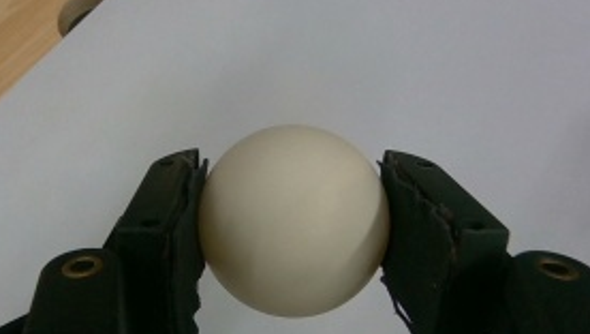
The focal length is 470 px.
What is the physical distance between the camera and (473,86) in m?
0.294

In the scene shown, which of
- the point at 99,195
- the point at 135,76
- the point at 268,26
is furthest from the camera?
the point at 268,26

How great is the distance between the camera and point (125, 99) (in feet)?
0.897

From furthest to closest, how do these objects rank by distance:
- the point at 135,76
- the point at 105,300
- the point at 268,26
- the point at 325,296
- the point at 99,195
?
the point at 268,26
the point at 135,76
the point at 99,195
the point at 325,296
the point at 105,300

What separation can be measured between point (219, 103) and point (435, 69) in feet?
0.442

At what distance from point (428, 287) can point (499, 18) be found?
0.284 metres

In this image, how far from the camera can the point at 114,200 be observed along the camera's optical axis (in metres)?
0.249

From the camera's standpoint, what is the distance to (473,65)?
30.0 cm

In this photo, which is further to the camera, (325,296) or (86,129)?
(86,129)

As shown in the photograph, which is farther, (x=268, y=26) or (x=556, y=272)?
(x=268, y=26)

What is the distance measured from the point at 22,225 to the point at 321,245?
221 millimetres

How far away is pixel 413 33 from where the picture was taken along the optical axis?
0.307 meters

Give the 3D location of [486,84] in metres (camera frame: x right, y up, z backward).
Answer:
(0.115, 0.050, -0.295)

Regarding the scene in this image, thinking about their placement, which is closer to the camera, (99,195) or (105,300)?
(105,300)

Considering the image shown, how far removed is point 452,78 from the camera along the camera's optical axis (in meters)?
0.295

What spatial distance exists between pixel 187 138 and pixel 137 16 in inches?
3.82

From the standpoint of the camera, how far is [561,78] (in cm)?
30.1

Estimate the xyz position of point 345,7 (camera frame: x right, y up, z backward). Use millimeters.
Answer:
(32, 105, -311)

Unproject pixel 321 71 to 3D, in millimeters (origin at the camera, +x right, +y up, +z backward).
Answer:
(16, 59, -291)

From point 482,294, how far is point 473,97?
0.771 feet

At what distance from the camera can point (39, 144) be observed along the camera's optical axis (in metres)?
0.258

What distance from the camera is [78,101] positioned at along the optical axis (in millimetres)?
271

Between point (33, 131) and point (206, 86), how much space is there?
0.350ft
